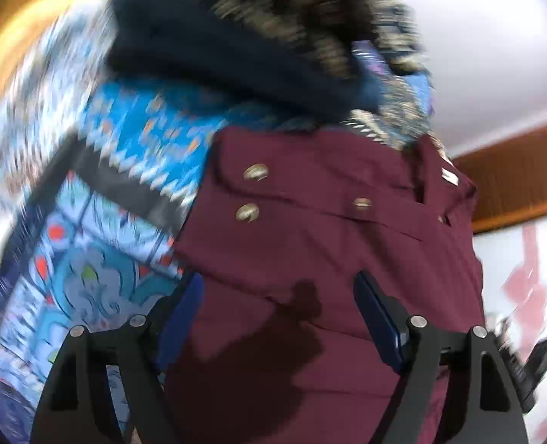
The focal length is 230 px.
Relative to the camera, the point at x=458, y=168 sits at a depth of 1680 mm.
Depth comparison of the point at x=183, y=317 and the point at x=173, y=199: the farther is the point at x=173, y=199.
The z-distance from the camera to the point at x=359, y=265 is 160 mm.
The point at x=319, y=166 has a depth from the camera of 195 mm.
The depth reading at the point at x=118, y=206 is 144 mm.
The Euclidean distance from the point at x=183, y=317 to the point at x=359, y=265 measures 125 mm.
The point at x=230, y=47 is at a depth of 123 mm.
